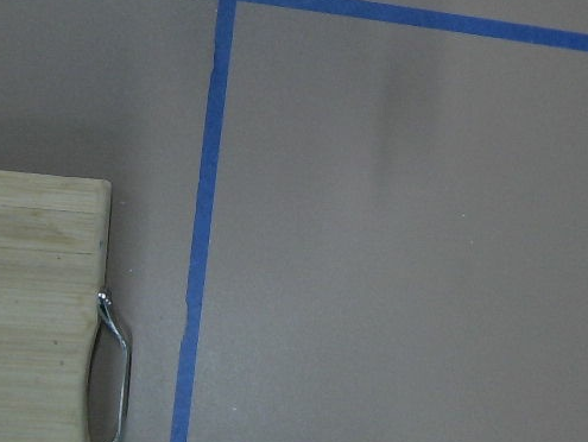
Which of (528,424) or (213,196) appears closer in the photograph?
(213,196)

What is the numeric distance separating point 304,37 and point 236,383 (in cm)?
21.1

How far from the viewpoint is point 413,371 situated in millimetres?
349

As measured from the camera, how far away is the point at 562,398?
1.191 ft

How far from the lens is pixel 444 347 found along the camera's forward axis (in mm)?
350

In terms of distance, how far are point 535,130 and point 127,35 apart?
0.829ft

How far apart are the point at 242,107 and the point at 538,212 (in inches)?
7.71

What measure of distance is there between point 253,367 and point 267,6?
0.707 feet

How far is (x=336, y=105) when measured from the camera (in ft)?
1.078

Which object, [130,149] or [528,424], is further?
[528,424]

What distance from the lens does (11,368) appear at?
0.302 m

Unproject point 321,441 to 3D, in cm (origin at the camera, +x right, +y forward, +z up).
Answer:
(1.7, 34.5, -13.7)

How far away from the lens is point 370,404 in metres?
0.347

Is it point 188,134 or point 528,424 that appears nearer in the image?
point 188,134

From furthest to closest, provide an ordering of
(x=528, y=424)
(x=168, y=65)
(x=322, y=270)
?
(x=528, y=424) > (x=322, y=270) > (x=168, y=65)

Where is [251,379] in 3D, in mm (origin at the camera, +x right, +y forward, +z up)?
(-26, 336, -97)

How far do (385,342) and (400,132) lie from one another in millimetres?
130

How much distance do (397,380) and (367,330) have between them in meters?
0.037

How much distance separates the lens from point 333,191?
0.333 meters

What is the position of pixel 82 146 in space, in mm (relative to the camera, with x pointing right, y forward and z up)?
(-122, 312, 43)

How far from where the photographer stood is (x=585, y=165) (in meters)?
0.352

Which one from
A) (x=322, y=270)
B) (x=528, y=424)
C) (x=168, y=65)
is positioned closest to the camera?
(x=168, y=65)

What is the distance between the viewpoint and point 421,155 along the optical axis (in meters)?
0.338
